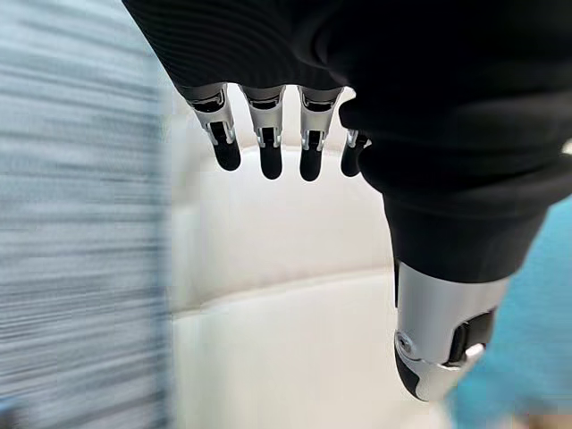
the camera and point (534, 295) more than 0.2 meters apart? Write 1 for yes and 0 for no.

1

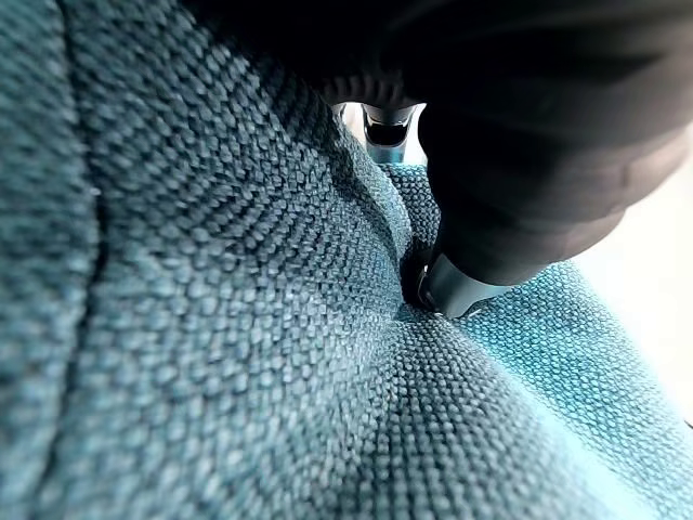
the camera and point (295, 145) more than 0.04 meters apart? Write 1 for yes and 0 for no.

1

